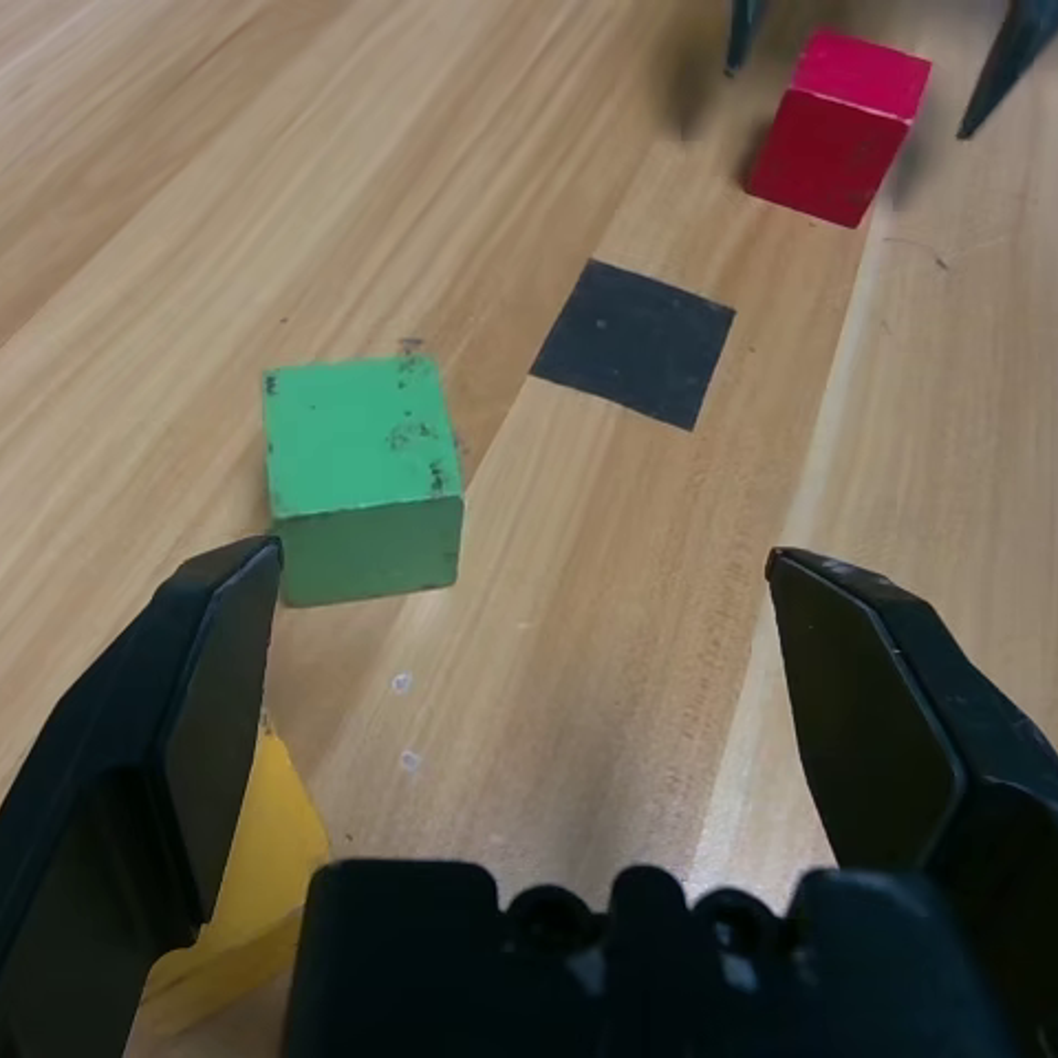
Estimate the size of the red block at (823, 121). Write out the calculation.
Physical size: about 3.9 cm
Endpoints: (782, 105), (898, 151)
Apparent size = sqrt((898 - 782)^2 + (151 - 105)^2) = 125 px
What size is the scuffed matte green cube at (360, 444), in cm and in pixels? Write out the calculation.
Physical size: about 5.4 cm
Endpoints: (350, 362), (379, 594)
Apparent size = sqrt((379 - 350)^2 + (594 - 362)^2) = 234 px
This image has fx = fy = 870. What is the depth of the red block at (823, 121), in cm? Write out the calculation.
Depth = focal length * physical size / apparent size = 870 * 3.9 / 125 = 27.1 cm
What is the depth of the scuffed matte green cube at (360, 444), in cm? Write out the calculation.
Depth = focal length * physical size / apparent size = 870 * 5.4 / 234 = 20.1 cm
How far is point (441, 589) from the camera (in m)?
0.216
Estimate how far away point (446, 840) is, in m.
0.183
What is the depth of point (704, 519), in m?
0.232
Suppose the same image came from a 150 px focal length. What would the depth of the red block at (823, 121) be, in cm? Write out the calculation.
Depth = focal length * physical size / apparent size = 150 * 3.9 / 125 = 4.7 cm
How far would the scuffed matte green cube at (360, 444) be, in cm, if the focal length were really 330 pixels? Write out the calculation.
Depth = focal length * physical size / apparent size = 330 * 5.4 / 234 = 7.6 cm
